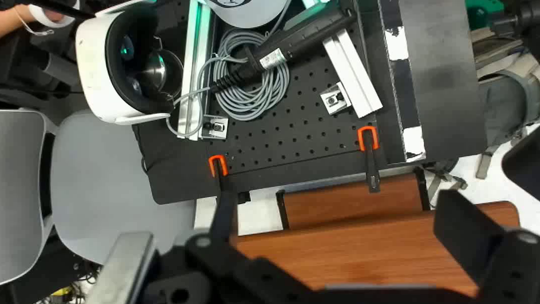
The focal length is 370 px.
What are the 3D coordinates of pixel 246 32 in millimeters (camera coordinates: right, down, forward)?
(-40, -203, 628)

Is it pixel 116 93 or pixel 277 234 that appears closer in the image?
pixel 116 93

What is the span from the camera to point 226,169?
68.1 centimetres

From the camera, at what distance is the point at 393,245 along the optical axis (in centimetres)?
61.3

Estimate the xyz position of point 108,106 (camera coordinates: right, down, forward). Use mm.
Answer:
(-247, -69, 569)

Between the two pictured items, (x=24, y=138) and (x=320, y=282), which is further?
(x=24, y=138)

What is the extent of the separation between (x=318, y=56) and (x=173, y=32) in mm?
272

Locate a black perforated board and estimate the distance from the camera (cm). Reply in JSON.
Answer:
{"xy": [301, 107], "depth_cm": 62.9}

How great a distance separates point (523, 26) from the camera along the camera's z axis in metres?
0.345

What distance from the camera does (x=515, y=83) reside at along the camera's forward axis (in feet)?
2.985

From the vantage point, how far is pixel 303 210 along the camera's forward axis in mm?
1048

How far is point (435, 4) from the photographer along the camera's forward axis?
55.2cm

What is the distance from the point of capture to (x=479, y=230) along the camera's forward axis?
4.86 inches

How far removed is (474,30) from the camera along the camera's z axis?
779mm

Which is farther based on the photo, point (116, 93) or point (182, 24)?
point (182, 24)

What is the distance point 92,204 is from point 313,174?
54.4 cm

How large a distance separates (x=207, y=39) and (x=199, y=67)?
50 mm

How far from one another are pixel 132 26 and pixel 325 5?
1.029 ft
